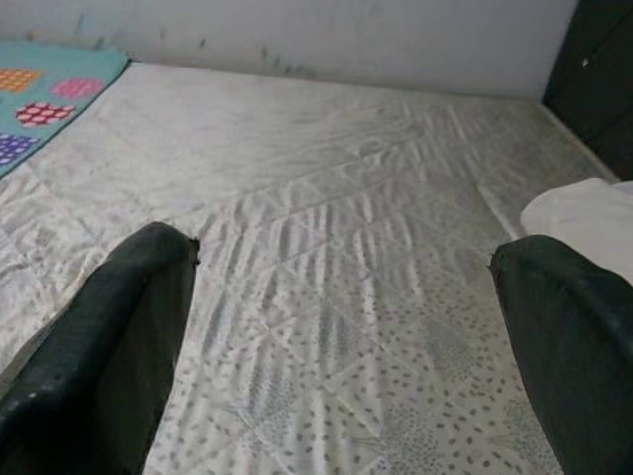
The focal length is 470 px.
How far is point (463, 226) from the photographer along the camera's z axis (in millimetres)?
834

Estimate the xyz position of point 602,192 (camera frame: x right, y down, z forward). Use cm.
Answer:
(44.3, -7.0, 73.4)

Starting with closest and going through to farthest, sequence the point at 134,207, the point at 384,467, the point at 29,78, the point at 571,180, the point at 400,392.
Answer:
the point at 384,467 < the point at 400,392 < the point at 134,207 < the point at 571,180 < the point at 29,78

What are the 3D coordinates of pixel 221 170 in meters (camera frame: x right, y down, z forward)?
(-0.184, -0.129, 0.903)

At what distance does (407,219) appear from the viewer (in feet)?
2.723

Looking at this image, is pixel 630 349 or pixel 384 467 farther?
pixel 384 467

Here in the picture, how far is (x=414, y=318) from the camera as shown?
641 mm

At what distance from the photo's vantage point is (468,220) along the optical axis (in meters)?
0.849

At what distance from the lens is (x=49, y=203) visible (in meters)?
0.771

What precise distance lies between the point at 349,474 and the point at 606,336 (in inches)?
17.68

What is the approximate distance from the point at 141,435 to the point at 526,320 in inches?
2.84

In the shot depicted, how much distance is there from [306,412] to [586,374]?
471 millimetres

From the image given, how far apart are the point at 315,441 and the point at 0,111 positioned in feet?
3.303

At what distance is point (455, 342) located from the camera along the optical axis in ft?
2.021

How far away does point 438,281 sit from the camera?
2.325 feet

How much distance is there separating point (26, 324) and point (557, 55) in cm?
140.0

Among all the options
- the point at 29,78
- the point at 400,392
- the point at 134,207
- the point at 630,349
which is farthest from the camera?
the point at 29,78

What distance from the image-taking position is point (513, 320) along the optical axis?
9.8 centimetres

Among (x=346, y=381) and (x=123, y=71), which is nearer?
(x=346, y=381)

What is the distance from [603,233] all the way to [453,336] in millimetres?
261

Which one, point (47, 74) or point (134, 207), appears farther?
point (47, 74)

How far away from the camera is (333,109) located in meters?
1.204

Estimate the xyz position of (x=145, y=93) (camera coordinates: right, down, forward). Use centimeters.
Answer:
(-43.7, -36.6, 117.8)
